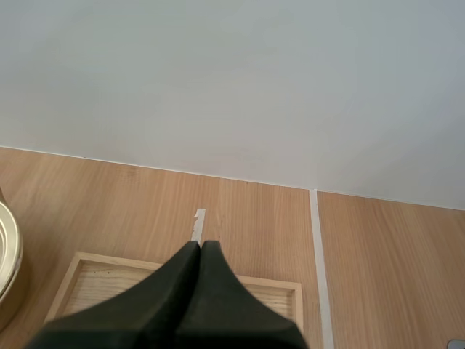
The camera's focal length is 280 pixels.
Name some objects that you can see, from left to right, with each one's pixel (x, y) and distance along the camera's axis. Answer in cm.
gold metal pot: [13, 278]; 25.1 cm
wooden tray: [89, 280]; 31.4 cm

